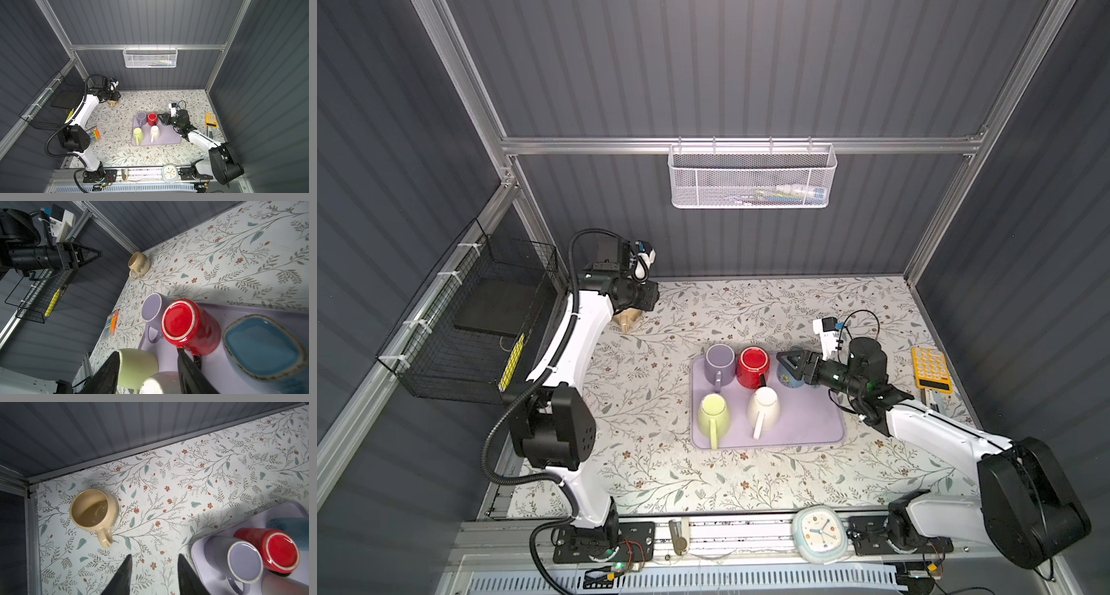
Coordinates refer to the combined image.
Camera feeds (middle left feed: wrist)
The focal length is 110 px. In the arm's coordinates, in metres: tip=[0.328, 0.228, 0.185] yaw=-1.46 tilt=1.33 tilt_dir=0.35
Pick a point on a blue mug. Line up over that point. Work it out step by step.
Blue mug: pixel (262, 346)
Where the gripper would land: (217, 379)
Offset right in the picture ≈ 0.077 m
Offset up in the picture ≈ 0.006 m
Picture right, in the arm's axes = (cos(yaw), sin(yaw)) = (cos(-1.46), sin(-1.46)) = (0.111, -0.994)
Picture up, in the arm's axes = (-sin(yaw), cos(yaw)) = (0.994, 0.111)
Move = offset right × picture right + offset up × picture up = 0.077 × (0.111, -0.994) + 0.006 × (0.994, 0.111) = (0.015, -0.076) m
New position = tip + move = (0.328, 0.228) + (0.015, -0.076) = (0.343, 0.152) m
Length of the move = √(0.015² + (-0.076)²) = 0.077 m
Already lined up (within 0.02 m)? 0.077 ≥ 0.02, so no
